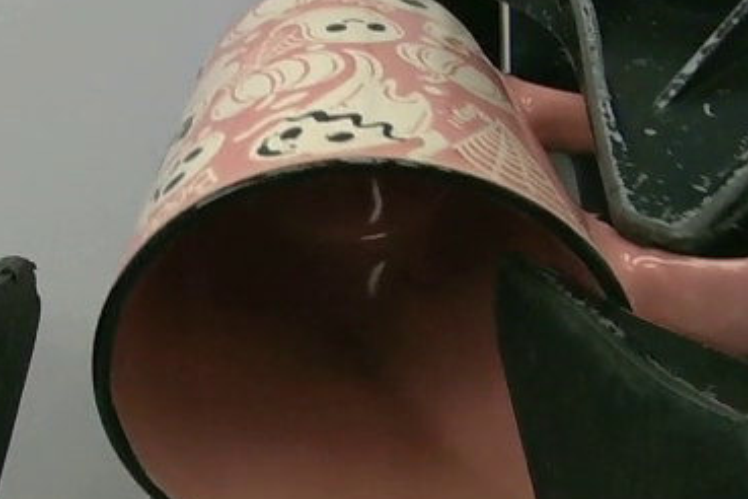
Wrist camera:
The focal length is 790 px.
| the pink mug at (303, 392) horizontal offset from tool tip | 0.8 centimetres right. |
